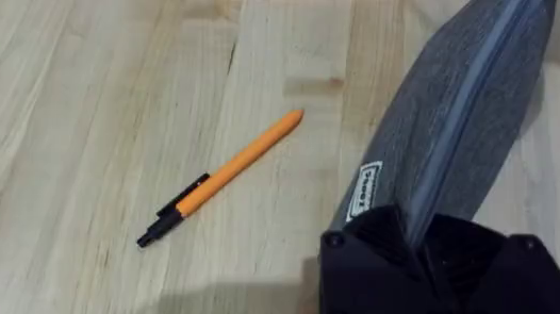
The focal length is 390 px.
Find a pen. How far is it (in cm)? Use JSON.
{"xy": [199, 192], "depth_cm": 26.3}
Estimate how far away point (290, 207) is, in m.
0.271
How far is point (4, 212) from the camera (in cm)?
26.4
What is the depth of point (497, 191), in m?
0.280
